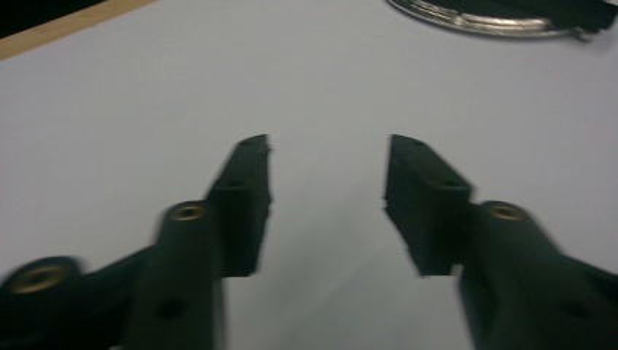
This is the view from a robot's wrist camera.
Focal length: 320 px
[INFO] the spot at pixel (346, 127) depth from viewpoint (centimetres): 20.1
[INFO] the spot at pixel (324, 76) depth from viewpoint (centimetres): 23.4
[INFO] the spot at pixel (474, 82) depth from viewpoint (centimetres): 22.0
[INFO] the spot at pixel (75, 210) depth from viewpoint (centimetres): 17.6
[INFO] the spot at pixel (503, 40) depth from viewpoint (centimetres): 24.8
[INFO] the spot at pixel (375, 152) depth from viewpoint (centimetres): 18.8
[INFO] depth of the spot at pixel (467, 158) (centimetres): 18.1
[INFO] the spot at pixel (467, 158) to the spot at pixel (324, 76) dist (centimetres): 11.4
